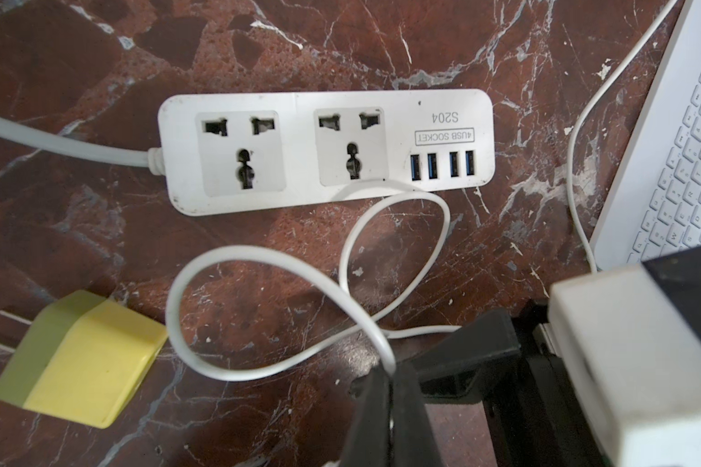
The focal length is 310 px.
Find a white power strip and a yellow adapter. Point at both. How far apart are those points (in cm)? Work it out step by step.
White power strip: pixel (327, 148), depth ≈ 14.5 cm
Yellow adapter: pixel (81, 361), depth ≈ 13.1 cm
Offset in the image plane ≈ 13.5 cm
Depth offset = 14.5 − 13.1 = 1.4 cm
Total distance = √(offset in the image plane² + depth offset²) = √(13.5² + 1.4²) = 13.6 cm
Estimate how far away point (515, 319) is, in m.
0.155
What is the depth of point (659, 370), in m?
0.057
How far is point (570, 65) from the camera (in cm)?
21.1
